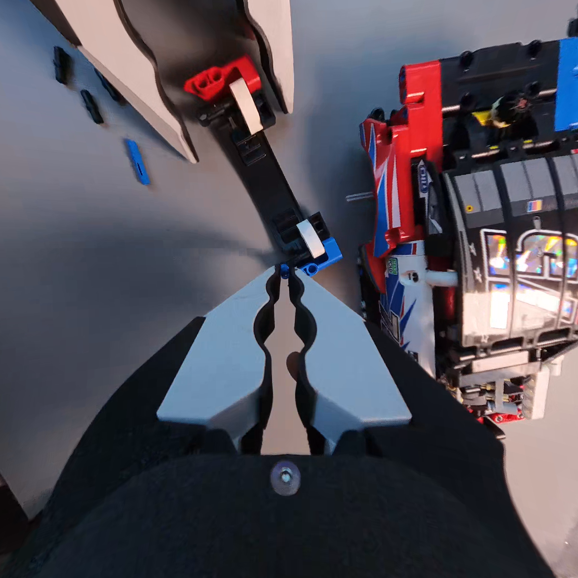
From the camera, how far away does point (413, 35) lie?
0.159m

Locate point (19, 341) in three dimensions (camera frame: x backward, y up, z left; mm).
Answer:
(-181, -37, 186)

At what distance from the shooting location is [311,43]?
0.157 meters

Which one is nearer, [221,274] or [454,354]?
[454,354]

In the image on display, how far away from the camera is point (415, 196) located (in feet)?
0.444

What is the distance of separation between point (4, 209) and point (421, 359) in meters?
0.269

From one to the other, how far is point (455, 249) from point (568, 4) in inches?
7.19

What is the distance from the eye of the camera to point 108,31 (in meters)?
0.104

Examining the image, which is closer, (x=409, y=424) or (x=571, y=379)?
(x=409, y=424)

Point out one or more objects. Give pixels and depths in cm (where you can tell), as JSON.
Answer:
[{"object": "blue plate", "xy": [138, 161], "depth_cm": 15.8}, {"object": "car", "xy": [482, 224], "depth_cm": 11.8}, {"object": "small blue pin", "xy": [284, 271]}]

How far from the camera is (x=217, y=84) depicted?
138 millimetres

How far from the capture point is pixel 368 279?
18.1 cm

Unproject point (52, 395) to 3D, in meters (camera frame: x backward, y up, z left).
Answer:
(-0.190, -0.078, 0.173)

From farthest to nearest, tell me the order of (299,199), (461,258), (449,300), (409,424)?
(299,199)
(449,300)
(461,258)
(409,424)

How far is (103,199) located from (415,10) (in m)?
0.218

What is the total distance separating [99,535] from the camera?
42 mm

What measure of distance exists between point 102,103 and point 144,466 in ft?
0.637

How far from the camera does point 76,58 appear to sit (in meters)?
0.150
